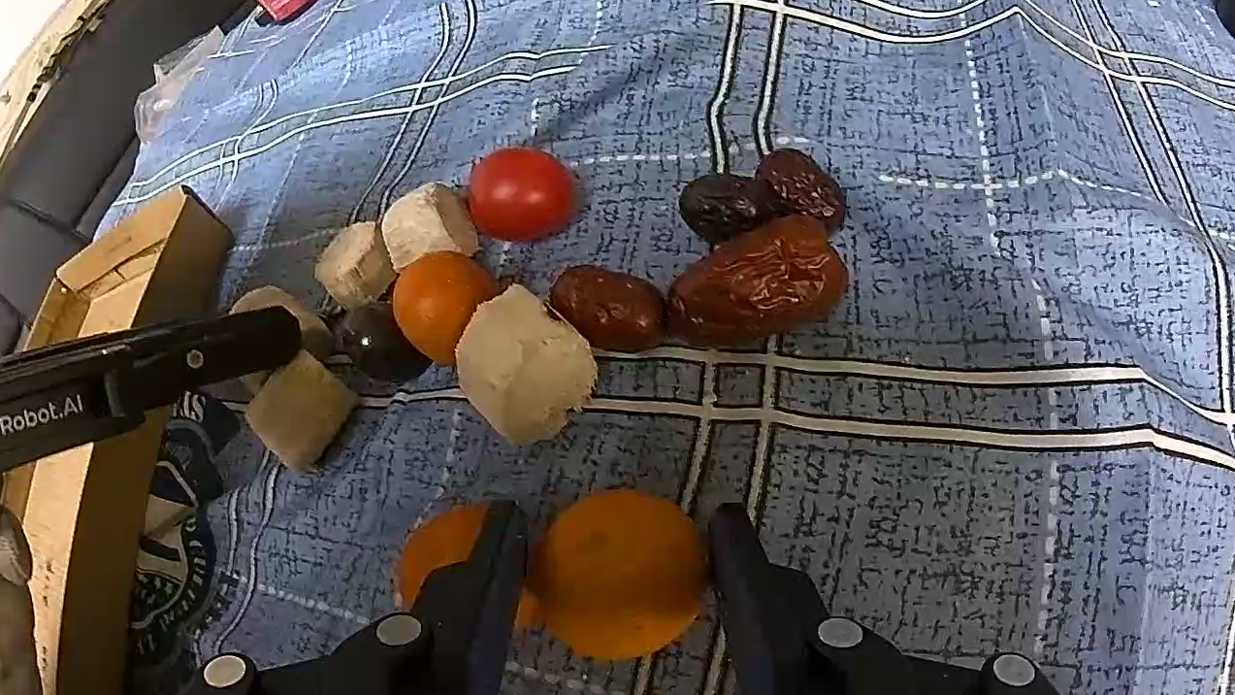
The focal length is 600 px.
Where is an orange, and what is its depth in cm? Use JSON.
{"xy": [619, 571], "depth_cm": 10.3}
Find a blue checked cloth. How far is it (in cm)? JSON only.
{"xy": [1088, 426], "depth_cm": 10.3}
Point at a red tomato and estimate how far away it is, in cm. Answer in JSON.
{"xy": [522, 193], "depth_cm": 16.9}
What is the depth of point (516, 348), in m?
0.134
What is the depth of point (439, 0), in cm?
28.6
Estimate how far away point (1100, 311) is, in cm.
11.1
